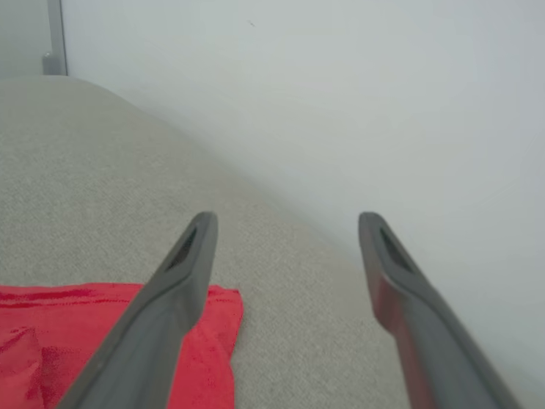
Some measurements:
Depth-wise, the spot at column 151, row 172 or the spot at column 313, row 205: which comes first?
(A) the spot at column 151, row 172
(B) the spot at column 313, row 205
-> (A) the spot at column 151, row 172
Measure the spot at column 348, row 239 to the spot at column 313, row 205, straight line.
(A) 83 millimetres
(B) 163 millimetres
-> (A) 83 millimetres
What's the range from the camera to the spot at column 348, row 239?
(A) 293 millimetres
(B) 590 millimetres
-> (B) 590 millimetres
If I'm looking through this camera, how far away is the spot at column 530, row 9?
(A) 701 millimetres
(B) 347 millimetres
(C) 172 millimetres
(D) 85 millimetres
-> (B) 347 millimetres
Tell me the distance from the viewpoint to the spot at column 96, row 271.
(A) 562 millimetres
(B) 183 millimetres
(C) 105 millimetres
(D) 321 millimetres
-> (D) 321 millimetres
What is the distance between the camera and the spot at column 358, row 372?
(A) 181 millimetres
(B) 107 millimetres
(C) 308 millimetres
(D) 524 millimetres
-> (C) 308 millimetres
